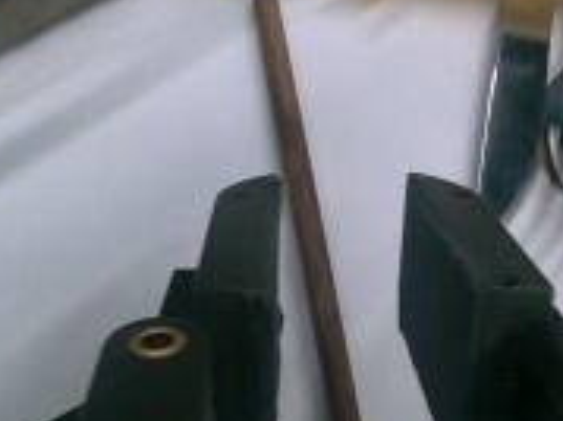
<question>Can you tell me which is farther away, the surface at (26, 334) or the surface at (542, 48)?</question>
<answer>surface at (542, 48)</answer>
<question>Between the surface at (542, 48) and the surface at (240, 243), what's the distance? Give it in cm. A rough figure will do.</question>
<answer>14</answer>
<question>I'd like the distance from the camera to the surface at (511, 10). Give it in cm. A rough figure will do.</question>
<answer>19</answer>
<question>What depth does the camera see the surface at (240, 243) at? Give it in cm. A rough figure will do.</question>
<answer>9</answer>
